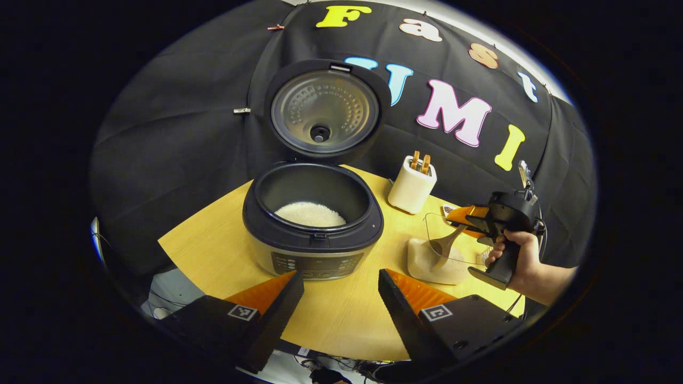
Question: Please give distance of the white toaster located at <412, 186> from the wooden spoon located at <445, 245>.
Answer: Taking depth into account, the white toaster located at <412, 186> and the wooden spoon located at <445, 245> are 24.5 cm apart.

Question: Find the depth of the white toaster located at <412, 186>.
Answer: The estimated depth of the white toaster located at <412, 186> from the camera is 50.1 cm.

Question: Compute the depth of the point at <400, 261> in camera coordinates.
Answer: The point at <400, 261> lies at roughly 36.1 cm from the camera.

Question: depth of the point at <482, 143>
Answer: From where the picture was taken, the point at <482, 143> is about 61.5 cm away.

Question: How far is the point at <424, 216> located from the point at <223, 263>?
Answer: The actual distance between the point at <424, 216> and the point at <223, 263> is close to 61.1 cm.

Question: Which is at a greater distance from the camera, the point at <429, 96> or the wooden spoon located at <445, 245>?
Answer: When the point at <429, 96> and the wooden spoon located at <445, 245> are compared by camera distance, the farther is the point at <429, 96>.

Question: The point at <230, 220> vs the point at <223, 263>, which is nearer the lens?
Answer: The nearer to the camera, of the point at <230, 220> and the point at <223, 263>, is the point at <223, 263>.

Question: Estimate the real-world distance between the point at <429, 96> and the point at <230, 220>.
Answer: The distance separating the point at <429, 96> and the point at <230, 220> is roughly 94.3 cm.

